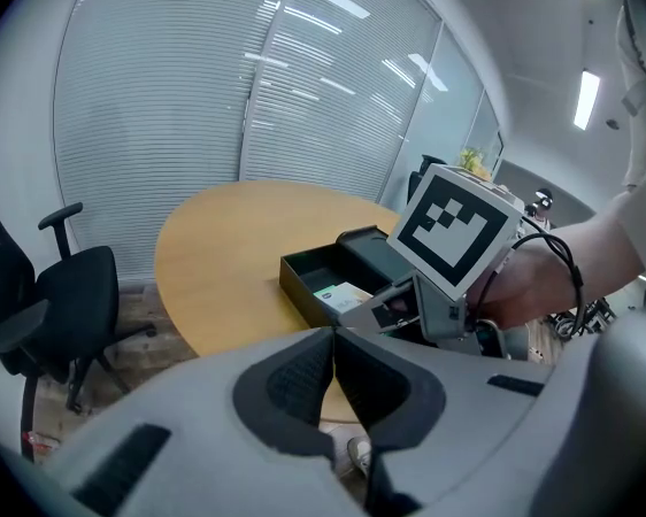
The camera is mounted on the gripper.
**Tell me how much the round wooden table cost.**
The photo can't show what the table cost, so I can't tell.

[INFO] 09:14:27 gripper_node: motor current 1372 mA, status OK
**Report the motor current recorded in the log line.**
The logged motor current is 1372 mA.

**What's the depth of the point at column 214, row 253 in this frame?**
Maybe 29.5 cm.

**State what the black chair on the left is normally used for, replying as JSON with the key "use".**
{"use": "sitting on"}

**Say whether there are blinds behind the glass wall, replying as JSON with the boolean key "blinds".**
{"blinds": true}

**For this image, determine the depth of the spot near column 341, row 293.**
22.6 cm from the camera.

